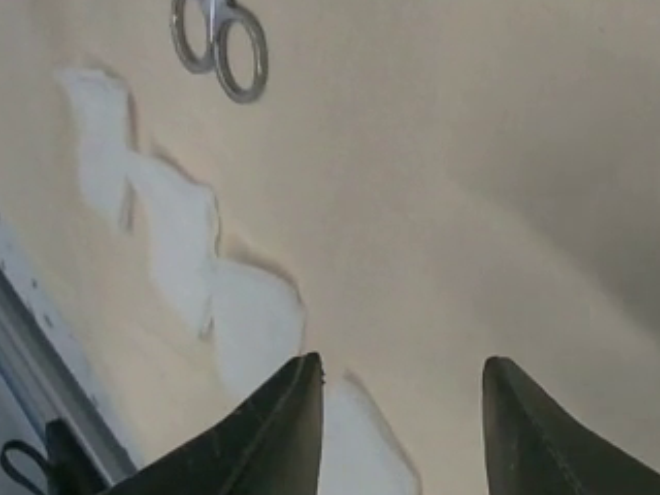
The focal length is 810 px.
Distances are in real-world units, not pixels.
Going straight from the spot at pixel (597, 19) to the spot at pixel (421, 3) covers 4.9 cm.
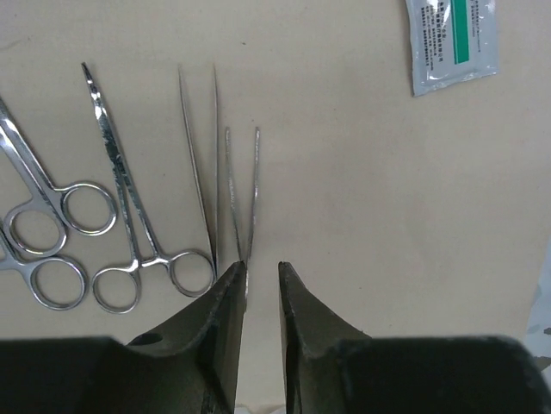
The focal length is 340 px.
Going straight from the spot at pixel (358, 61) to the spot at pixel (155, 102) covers 10.0 cm.
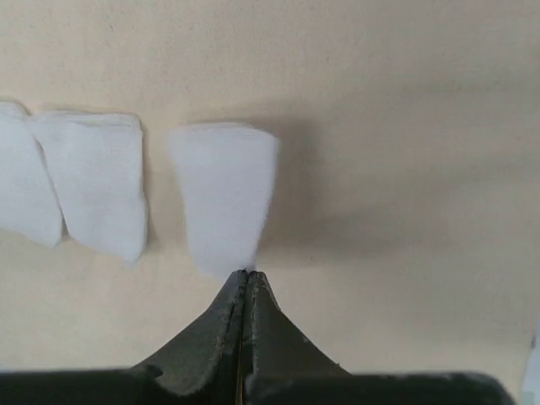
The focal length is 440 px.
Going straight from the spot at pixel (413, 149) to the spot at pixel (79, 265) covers 17.3 cm.
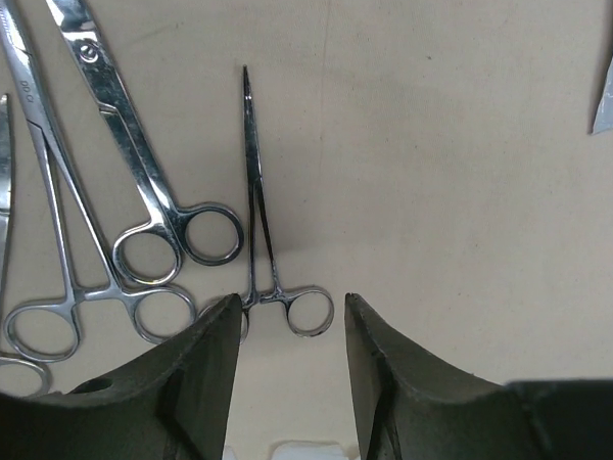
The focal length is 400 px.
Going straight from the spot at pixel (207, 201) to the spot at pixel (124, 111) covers 4.3 cm.
